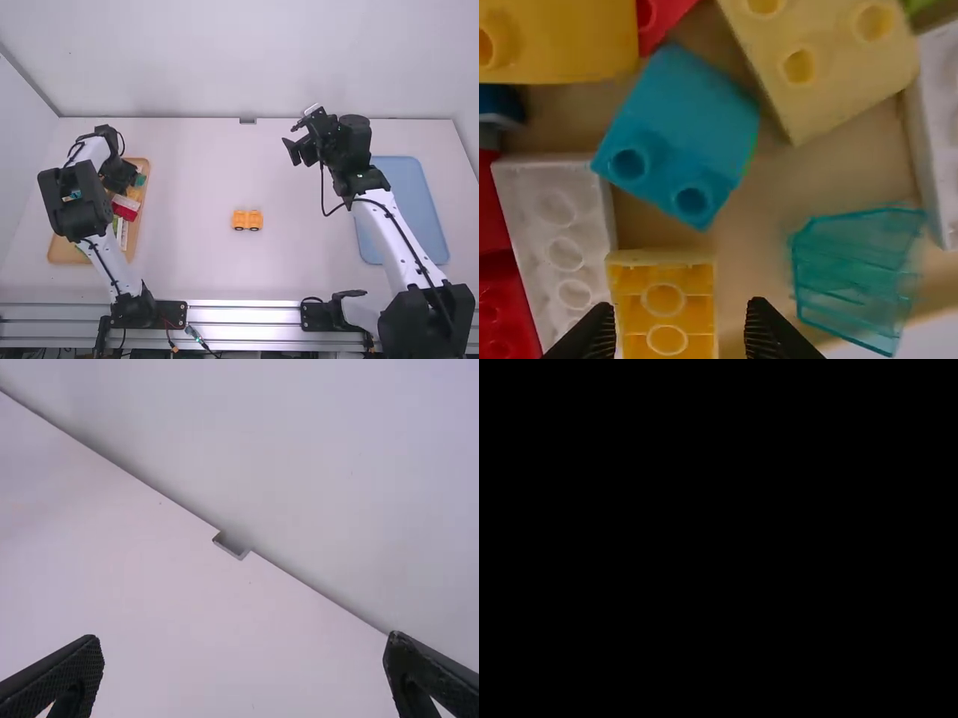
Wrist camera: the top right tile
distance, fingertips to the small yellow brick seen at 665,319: 2 centimetres
